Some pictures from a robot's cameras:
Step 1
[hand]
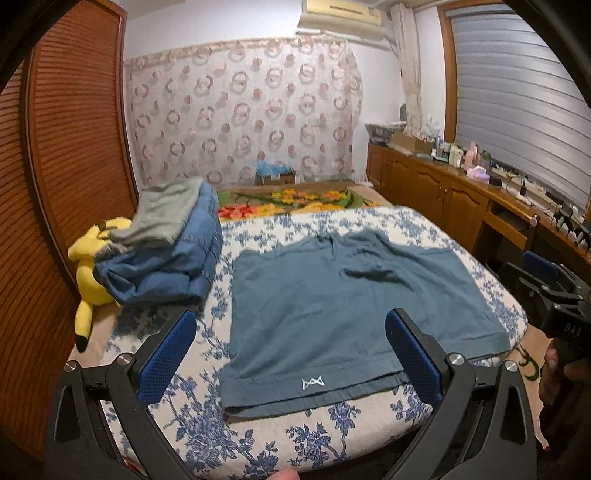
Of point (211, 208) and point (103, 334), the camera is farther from point (211, 208).
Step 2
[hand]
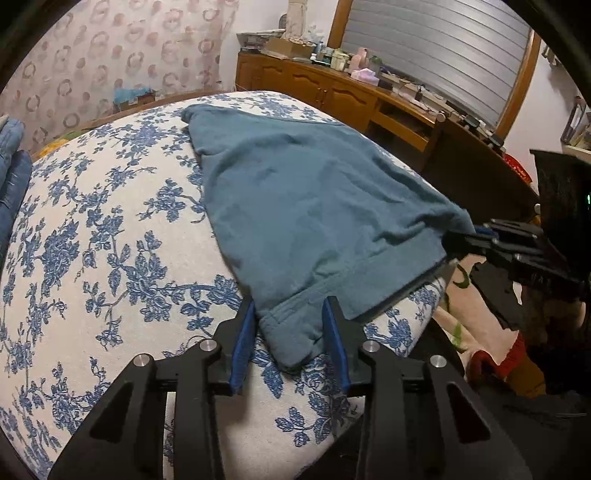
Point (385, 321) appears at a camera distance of 139 mm.
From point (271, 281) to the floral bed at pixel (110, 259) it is 117 mm.
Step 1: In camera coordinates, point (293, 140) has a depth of 2003 mm.
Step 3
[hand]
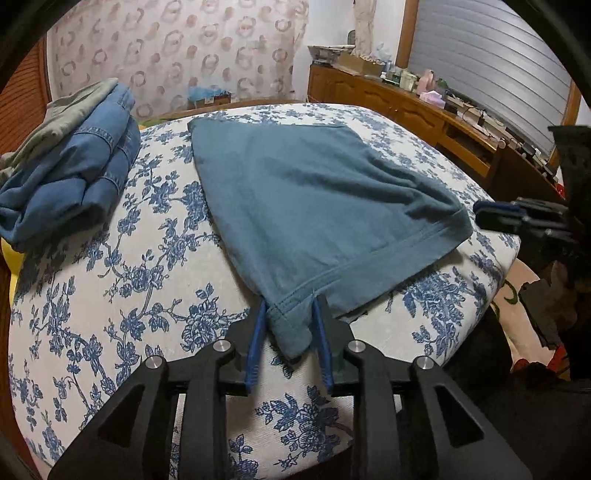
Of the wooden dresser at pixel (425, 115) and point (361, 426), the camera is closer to point (361, 426).
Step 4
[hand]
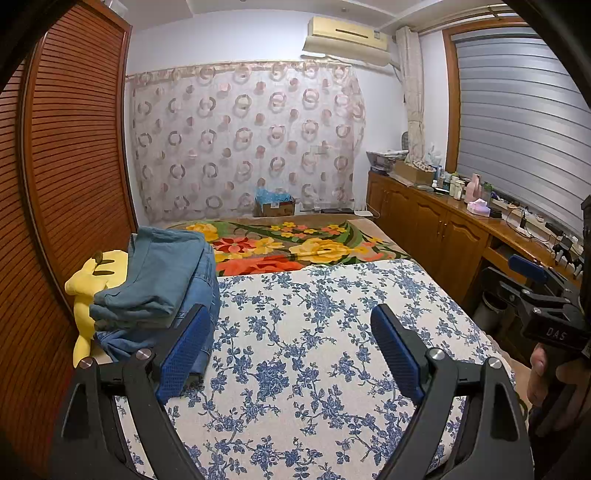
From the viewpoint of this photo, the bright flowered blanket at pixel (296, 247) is 1133 mm away.
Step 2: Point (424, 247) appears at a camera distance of 170 mm.
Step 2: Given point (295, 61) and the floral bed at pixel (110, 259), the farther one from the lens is point (295, 61).
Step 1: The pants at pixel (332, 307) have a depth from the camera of 302 mm.
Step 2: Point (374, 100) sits 1024 mm from the camera.
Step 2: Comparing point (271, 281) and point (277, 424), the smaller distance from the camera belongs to point (277, 424).
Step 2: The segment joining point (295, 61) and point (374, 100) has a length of 741 mm.
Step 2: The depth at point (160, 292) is 122 mm.
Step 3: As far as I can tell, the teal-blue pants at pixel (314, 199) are 196 mm from the camera.
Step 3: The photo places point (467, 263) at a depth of 176 mm.
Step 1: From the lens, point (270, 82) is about 1680 mm away.
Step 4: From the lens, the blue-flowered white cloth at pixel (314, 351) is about 324 mm away.
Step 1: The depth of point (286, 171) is 2005 mm.
